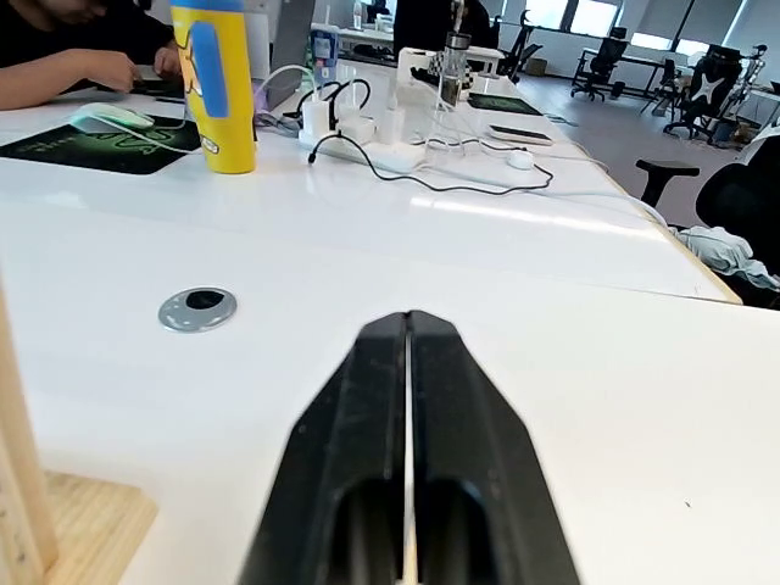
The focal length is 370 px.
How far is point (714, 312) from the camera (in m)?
0.376
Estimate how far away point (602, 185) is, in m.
0.648
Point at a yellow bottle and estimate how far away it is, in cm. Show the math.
Pixel: (210, 31)
Opposite edges: (185, 89), (250, 82)
Size in pixels = √((250 - 185)² + (89 - 82)²) = 65 px
Real size ≈ 8.1 cm
Depth = focal length × real size / size in pixels = 370 × 8.1 / 65 = 46.1 cm
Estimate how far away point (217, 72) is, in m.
0.460
